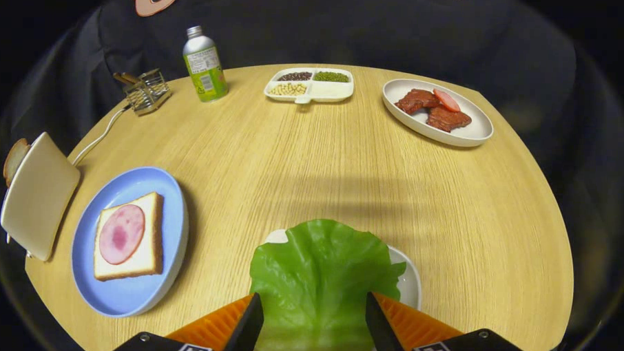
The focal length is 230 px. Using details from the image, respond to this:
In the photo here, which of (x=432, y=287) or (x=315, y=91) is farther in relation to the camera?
(x=315, y=91)

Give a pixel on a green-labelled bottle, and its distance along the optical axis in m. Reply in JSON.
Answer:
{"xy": [204, 65], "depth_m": 0.335}

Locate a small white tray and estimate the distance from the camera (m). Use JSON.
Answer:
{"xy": [409, 281], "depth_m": 0.160}

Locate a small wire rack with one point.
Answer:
(147, 90)

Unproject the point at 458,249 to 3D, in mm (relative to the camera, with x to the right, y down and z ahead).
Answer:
(151, 81, 185)

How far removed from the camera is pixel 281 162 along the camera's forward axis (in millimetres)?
275

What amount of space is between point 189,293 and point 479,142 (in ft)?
1.372

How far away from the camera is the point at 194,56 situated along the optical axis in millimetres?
311

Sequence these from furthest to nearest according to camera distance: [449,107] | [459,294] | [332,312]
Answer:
[449,107]
[459,294]
[332,312]

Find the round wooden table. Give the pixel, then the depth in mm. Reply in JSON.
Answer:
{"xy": [295, 178], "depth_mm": 255}

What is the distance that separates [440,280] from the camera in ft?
0.538

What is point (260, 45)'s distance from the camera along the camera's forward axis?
0.558 metres

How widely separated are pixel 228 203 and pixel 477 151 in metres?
0.367

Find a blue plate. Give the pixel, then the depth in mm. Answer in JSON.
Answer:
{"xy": [137, 299], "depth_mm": 142}

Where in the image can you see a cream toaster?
[37,195]

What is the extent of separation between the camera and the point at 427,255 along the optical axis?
183 millimetres

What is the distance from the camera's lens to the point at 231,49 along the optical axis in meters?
0.570

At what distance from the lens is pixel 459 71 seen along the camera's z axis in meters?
0.497

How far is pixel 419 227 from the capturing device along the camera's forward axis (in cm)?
20.5

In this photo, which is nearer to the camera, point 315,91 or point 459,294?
point 459,294

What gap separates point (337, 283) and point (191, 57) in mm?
446

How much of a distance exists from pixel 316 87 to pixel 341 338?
415 mm

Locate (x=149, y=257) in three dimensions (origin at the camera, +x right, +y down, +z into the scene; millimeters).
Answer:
(-160, 83, 164)
